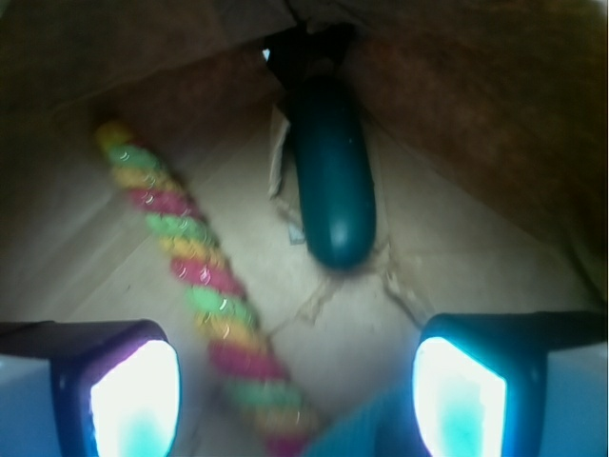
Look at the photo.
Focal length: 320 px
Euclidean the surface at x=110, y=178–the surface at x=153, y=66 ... 5.1 cm.
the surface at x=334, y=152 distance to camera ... 10.6 cm.
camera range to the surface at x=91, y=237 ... 11.9 cm.
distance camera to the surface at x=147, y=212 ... 10.9 cm.
